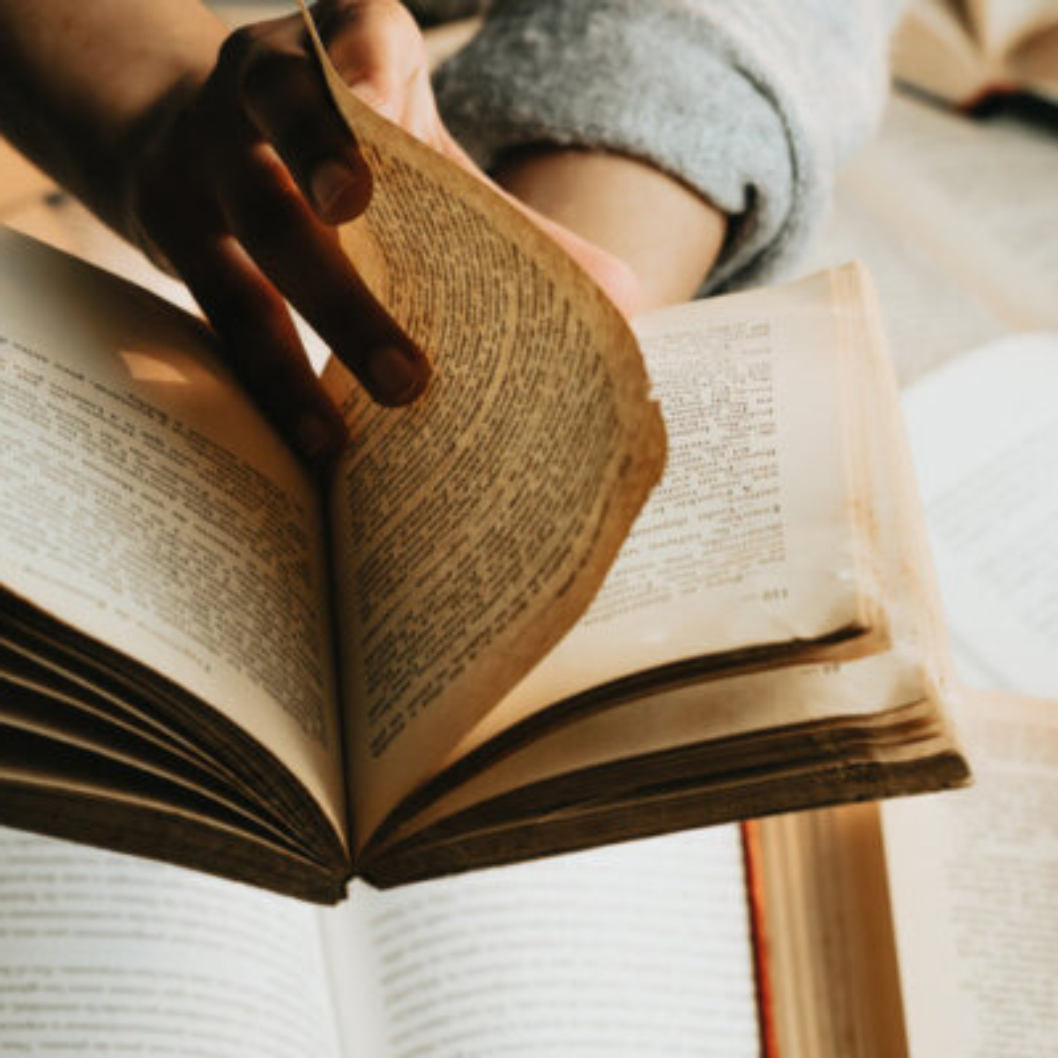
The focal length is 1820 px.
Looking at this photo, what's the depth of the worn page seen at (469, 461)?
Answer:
363 millimetres
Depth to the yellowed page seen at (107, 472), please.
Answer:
352 millimetres
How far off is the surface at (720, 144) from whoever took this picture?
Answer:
506 millimetres
